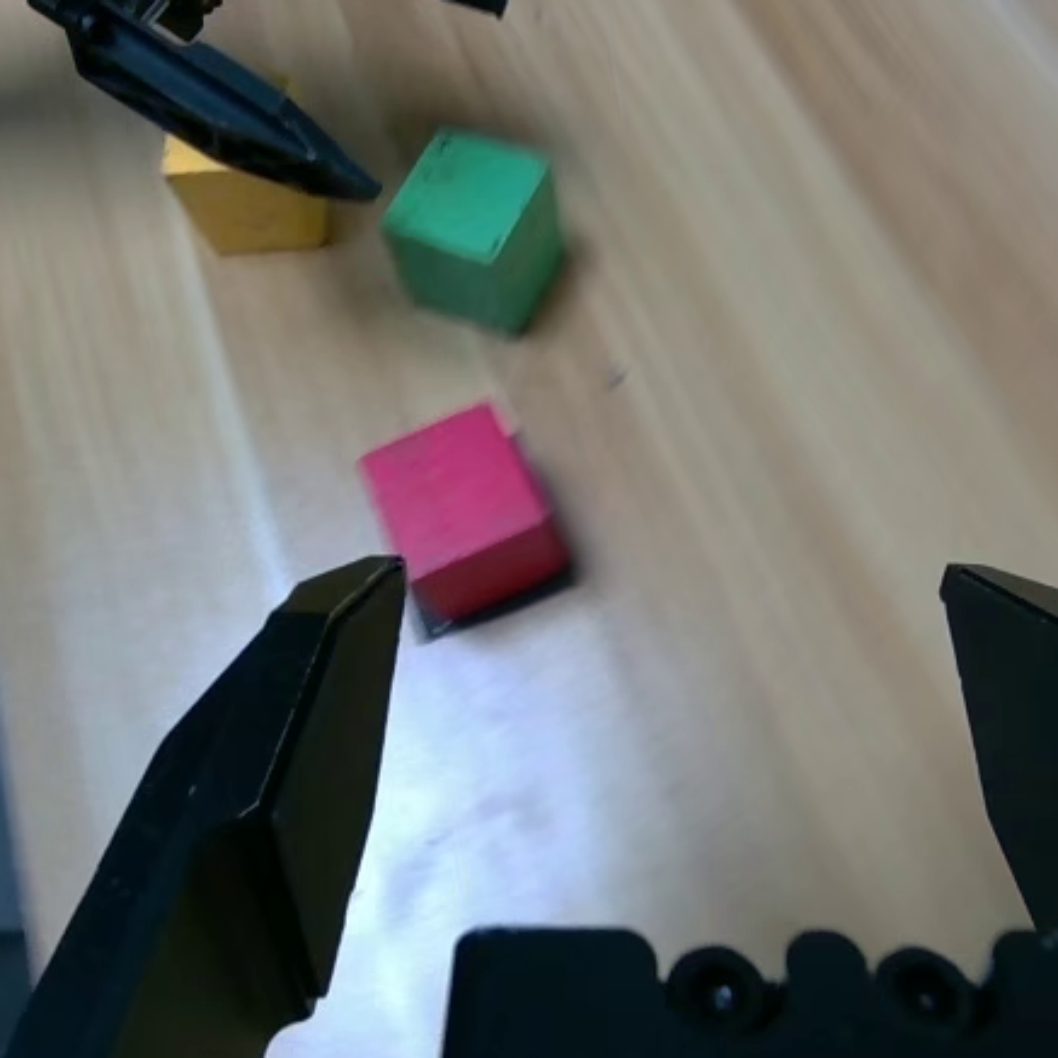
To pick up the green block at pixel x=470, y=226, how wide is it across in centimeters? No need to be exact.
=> Approximately 6 cm.
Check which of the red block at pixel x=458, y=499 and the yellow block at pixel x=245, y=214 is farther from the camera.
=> The yellow block is the more distant one.
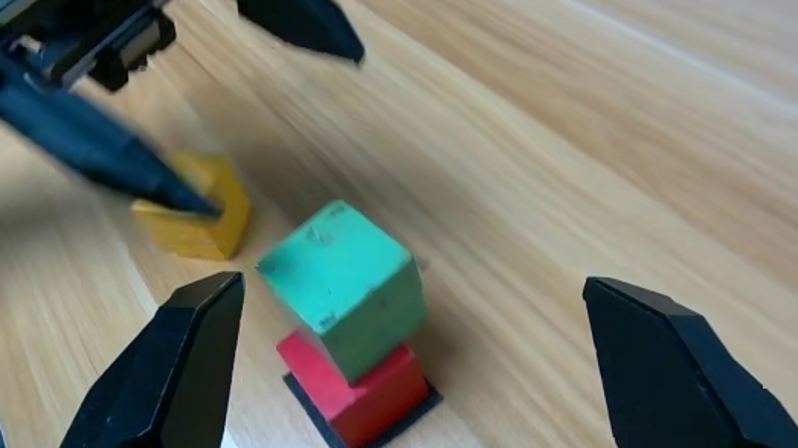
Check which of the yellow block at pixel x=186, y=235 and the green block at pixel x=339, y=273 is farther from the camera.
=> The yellow block is the more distant one.
